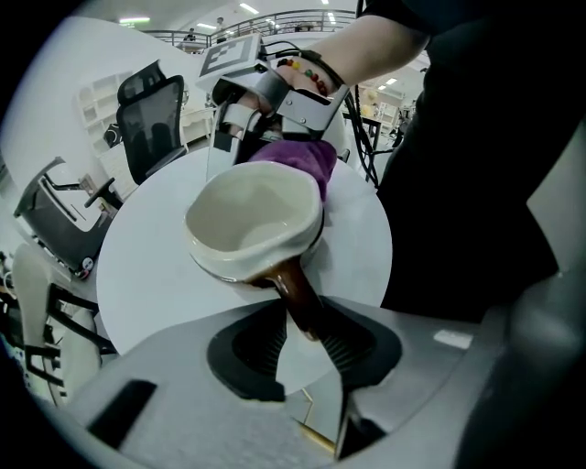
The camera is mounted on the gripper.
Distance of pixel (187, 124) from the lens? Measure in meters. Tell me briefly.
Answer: Estimated at 2.02 m.
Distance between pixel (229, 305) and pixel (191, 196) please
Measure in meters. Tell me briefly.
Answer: Around 0.19 m, point to point.
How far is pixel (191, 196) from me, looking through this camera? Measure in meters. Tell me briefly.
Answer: 0.19 m.
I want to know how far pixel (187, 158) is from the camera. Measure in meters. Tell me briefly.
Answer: 0.27 m from the camera.
